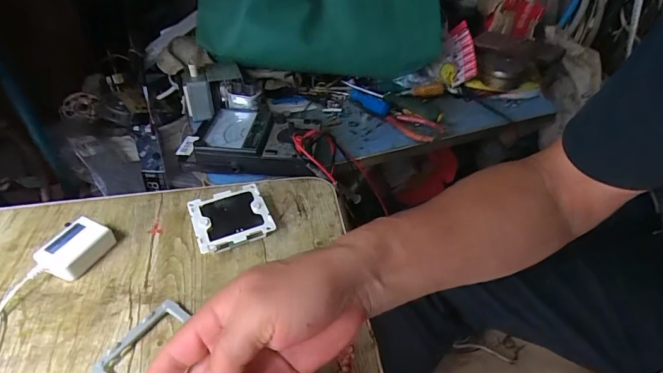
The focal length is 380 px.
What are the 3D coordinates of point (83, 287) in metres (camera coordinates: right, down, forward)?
(-0.256, 0.104, 0.395)

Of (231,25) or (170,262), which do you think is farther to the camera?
(231,25)

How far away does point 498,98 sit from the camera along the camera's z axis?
2.446 ft

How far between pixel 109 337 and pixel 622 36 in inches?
57.16

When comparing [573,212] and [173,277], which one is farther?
[173,277]

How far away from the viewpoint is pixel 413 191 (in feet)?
3.30

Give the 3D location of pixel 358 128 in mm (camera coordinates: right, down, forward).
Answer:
(46, -100, 652)

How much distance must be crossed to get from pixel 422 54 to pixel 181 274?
0.89 m

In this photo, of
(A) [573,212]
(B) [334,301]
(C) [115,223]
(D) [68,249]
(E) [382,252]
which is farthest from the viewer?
(C) [115,223]

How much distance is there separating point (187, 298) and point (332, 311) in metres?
0.21

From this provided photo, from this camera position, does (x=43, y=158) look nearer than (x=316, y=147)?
No

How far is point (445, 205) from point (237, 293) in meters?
0.19

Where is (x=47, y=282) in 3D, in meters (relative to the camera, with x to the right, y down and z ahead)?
(-0.295, 0.100, 0.398)

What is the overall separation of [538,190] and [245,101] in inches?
17.05

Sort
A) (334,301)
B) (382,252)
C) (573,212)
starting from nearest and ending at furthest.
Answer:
1. (334,301)
2. (382,252)
3. (573,212)

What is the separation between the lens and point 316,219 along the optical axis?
46.5cm

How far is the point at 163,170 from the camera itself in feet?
2.69

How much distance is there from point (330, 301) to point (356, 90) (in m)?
0.54

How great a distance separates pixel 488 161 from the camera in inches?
38.86

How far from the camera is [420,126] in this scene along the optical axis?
0.66m

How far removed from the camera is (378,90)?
28.57 inches

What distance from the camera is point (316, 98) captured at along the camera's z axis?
2.357 feet

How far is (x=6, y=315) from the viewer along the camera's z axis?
14.64 inches
